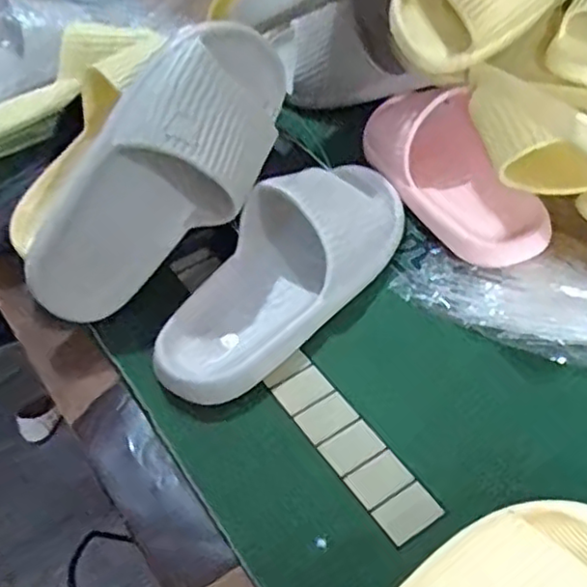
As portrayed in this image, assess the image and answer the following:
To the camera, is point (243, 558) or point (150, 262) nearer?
point (243, 558)

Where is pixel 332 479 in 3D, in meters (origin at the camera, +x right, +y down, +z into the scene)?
(0.027, 0.127, 0.434)

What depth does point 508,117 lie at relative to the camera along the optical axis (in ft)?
1.731

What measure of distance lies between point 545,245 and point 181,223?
0.971ft

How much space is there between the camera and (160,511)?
1.431ft

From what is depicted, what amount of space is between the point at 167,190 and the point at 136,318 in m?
0.104

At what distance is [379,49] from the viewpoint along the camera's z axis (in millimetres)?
765

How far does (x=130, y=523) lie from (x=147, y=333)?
6.17 inches

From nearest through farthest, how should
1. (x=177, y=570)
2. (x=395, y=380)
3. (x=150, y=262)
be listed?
1. (x=177, y=570)
2. (x=395, y=380)
3. (x=150, y=262)

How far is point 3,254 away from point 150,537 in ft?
1.037

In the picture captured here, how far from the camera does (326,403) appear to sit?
1.566ft

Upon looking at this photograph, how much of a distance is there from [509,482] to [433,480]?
5.0 cm

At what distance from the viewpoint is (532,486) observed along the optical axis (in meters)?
0.412

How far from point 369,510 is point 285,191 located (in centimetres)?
25.9

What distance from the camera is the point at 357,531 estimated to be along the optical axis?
407 millimetres

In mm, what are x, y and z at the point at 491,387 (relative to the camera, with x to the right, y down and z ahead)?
(145, 69, 470)

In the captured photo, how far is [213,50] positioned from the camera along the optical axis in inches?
20.77

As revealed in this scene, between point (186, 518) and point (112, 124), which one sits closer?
point (186, 518)

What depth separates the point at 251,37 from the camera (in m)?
0.550

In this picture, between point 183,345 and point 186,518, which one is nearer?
point 186,518

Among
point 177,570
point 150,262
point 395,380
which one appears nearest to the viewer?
point 177,570

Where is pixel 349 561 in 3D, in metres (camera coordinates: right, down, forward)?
(0.035, 0.168, 0.393)

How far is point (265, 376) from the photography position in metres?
0.494
